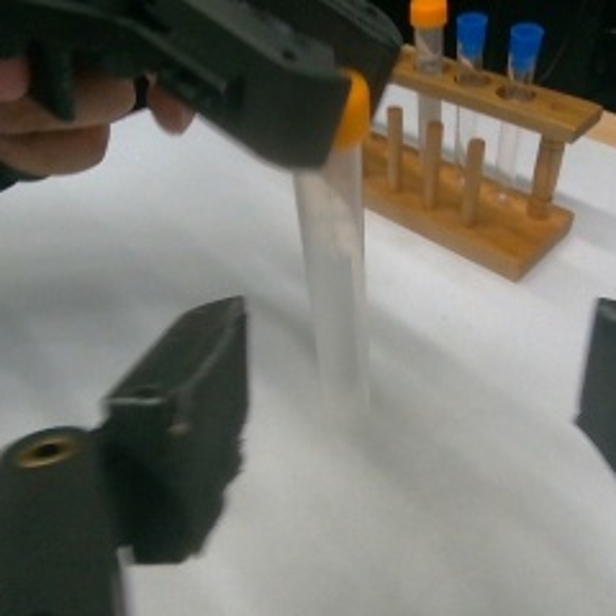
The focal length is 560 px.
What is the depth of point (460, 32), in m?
0.310
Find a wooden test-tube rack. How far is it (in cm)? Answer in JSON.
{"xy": [499, 224], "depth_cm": 34.9}
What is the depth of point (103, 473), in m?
0.065
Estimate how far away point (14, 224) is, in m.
0.384
